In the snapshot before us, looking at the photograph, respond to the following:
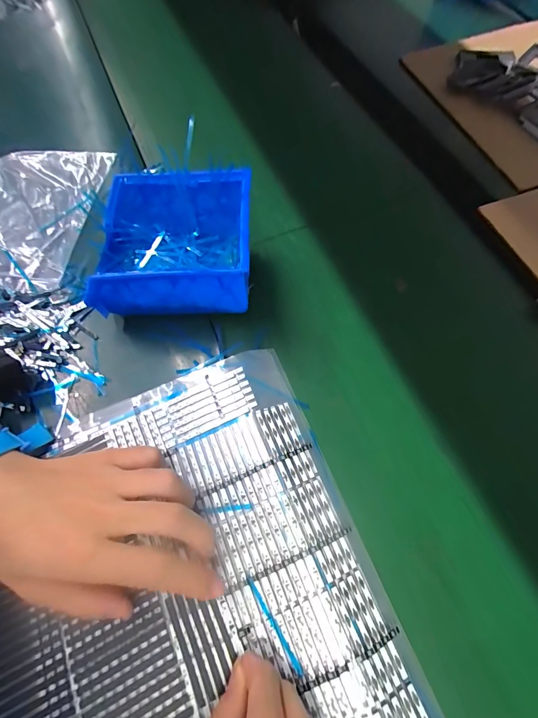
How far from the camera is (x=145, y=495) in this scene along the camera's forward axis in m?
0.215

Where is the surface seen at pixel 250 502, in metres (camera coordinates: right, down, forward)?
(-0.013, 0.104, 0.243)

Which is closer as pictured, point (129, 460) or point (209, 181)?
point (129, 460)

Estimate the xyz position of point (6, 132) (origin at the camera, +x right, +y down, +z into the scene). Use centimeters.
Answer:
(-42.4, -36.7, 54.2)

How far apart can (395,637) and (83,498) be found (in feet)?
0.707

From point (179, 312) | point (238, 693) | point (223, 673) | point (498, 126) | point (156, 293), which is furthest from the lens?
point (498, 126)

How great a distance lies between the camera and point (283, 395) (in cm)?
28.3

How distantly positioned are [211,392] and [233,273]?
100 millimetres

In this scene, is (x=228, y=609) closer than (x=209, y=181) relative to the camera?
Yes

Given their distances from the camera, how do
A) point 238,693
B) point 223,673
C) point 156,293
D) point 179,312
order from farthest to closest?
point 179,312, point 156,293, point 223,673, point 238,693

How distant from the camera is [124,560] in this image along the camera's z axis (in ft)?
0.650

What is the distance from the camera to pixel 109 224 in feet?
1.029

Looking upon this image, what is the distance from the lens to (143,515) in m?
0.208

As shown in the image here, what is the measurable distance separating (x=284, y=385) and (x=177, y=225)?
0.182 m

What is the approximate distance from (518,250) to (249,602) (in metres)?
0.403

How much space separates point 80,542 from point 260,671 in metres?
0.125

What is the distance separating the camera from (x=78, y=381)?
0.293m

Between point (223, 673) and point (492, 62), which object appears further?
point (492, 62)

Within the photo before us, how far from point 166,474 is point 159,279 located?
5.53 inches

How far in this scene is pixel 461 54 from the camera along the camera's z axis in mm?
491

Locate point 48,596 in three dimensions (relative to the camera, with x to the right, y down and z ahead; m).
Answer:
(-0.136, 0.146, 0.207)

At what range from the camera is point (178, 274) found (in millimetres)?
248

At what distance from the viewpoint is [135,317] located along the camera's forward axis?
31.3 cm
